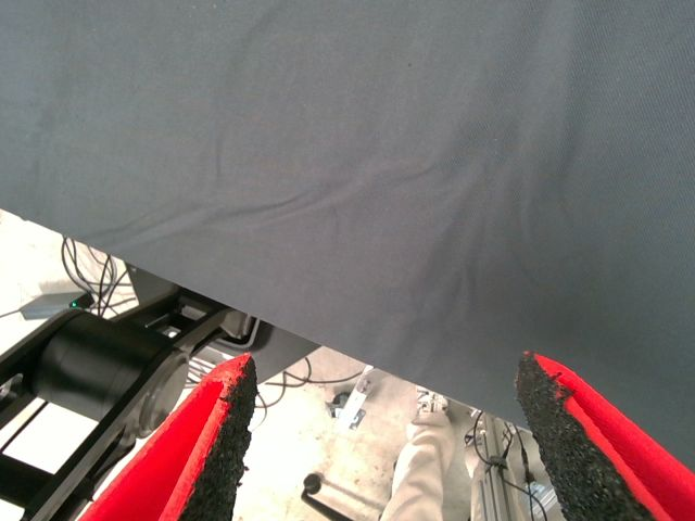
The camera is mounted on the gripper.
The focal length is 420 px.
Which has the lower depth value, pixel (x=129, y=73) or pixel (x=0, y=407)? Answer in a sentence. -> The nearer to the camera, of pixel (x=129, y=73) and pixel (x=0, y=407), is pixel (x=129, y=73).
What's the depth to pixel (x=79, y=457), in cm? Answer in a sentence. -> Measured from the camera, pixel (x=79, y=457) is 42.6 cm away.
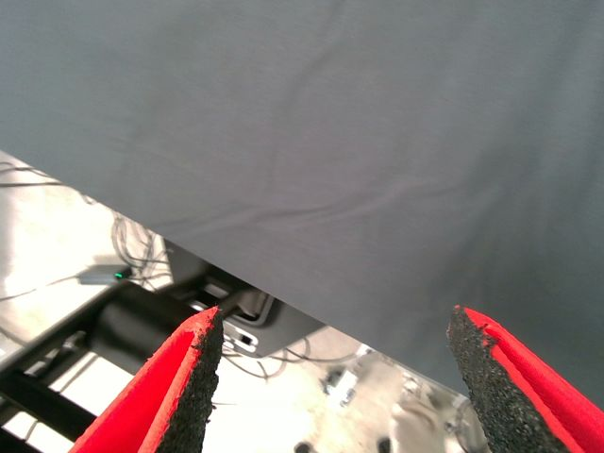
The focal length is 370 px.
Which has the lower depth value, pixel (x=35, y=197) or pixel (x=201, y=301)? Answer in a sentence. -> The nearer to the camera, of pixel (x=35, y=197) and pixel (x=201, y=301), is pixel (x=201, y=301).
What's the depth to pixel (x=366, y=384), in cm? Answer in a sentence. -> Measured from the camera, pixel (x=366, y=384) is 139.8 cm away.
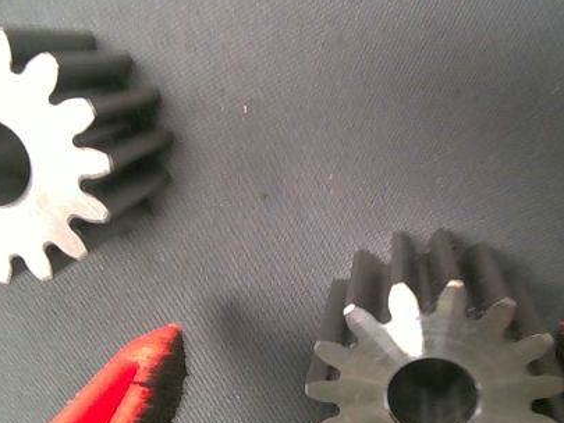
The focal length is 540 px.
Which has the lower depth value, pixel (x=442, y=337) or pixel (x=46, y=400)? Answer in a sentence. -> The nearer to the camera, of pixel (x=442, y=337) and pixel (x=46, y=400), is pixel (x=442, y=337).
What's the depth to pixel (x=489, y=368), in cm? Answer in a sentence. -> Measured from the camera, pixel (x=489, y=368) is 7.9 cm away.
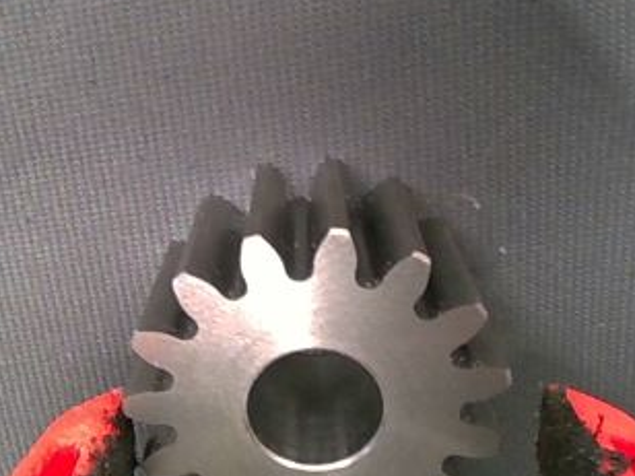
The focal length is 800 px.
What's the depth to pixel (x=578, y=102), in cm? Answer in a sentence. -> Measured from the camera, pixel (x=578, y=102) is 9.8 cm away.
